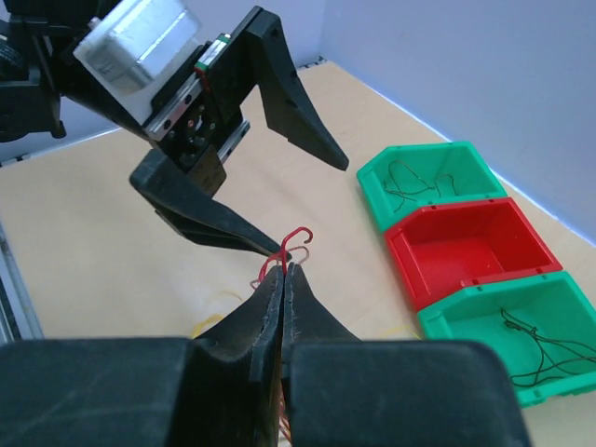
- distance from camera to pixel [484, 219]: 0.517 m
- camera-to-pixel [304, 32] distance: 0.824 m
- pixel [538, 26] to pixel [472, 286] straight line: 0.391 m
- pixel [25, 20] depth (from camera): 0.207 m
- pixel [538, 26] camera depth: 0.512 m
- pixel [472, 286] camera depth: 0.408 m
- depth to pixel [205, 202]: 0.224 m
